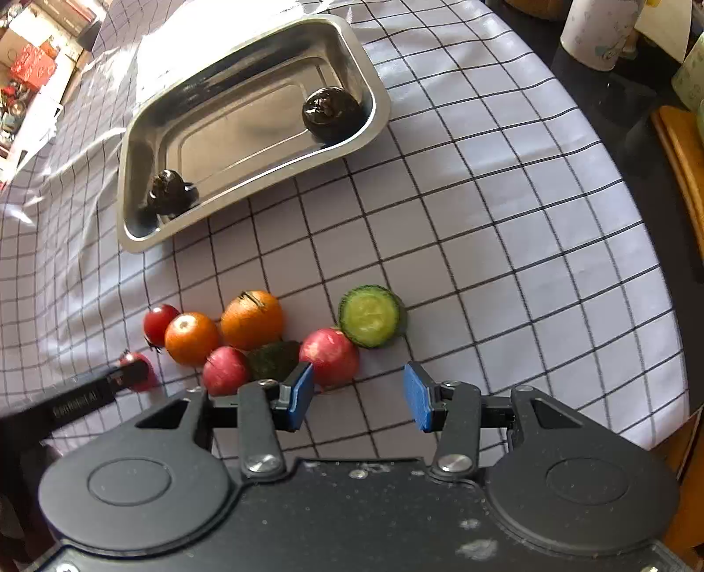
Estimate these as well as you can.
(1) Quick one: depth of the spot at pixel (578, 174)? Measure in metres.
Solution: 0.200 metres
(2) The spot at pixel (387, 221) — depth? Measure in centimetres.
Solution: 22.3 centimetres
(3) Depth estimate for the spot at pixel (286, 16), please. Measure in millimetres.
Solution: 265 millimetres
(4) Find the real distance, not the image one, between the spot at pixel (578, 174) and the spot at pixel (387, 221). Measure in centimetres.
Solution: 15.6 centimetres
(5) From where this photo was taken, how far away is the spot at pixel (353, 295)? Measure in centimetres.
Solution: 18.4 centimetres
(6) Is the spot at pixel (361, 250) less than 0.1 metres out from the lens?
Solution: no
